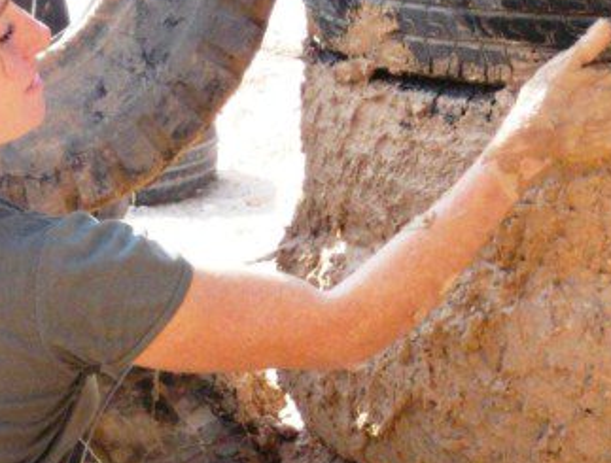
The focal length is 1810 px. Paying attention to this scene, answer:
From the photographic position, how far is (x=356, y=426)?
122 inches

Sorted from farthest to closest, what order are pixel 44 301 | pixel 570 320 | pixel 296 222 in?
pixel 296 222, pixel 570 320, pixel 44 301

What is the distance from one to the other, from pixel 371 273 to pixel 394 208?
1.76 feet

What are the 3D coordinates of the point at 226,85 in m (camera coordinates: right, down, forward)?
(-0.16, -0.29, 3.64)

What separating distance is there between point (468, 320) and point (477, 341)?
0.12 feet

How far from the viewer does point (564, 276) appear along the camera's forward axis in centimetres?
283

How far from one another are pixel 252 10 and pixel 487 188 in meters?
1.17

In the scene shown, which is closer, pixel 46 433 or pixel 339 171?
pixel 46 433

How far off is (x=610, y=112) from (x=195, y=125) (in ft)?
4.03

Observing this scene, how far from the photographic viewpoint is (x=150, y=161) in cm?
367

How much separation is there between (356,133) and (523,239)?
36cm

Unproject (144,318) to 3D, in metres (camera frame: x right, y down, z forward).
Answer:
(-0.20, 0.11, 2.26)

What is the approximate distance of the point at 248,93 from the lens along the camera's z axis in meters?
7.81

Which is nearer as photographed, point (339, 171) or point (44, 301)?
point (44, 301)

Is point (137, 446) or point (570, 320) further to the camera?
point (137, 446)

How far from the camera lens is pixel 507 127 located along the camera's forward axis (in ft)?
8.37

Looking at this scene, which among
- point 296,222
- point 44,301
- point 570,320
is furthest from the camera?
point 296,222

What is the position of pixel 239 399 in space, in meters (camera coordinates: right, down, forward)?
(-0.13, 0.33, 3.54)

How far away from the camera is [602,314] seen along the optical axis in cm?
279

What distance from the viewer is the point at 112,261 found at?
2.24 meters

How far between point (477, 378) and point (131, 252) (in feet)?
2.69

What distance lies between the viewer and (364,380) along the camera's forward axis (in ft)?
10.0

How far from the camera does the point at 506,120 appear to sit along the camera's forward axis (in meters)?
2.59
